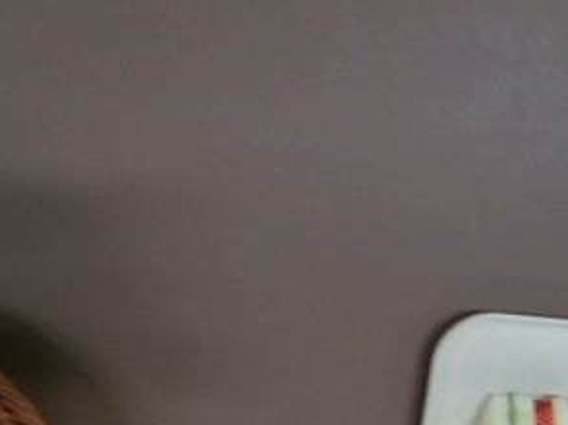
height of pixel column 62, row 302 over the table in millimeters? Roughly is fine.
0 millimeters
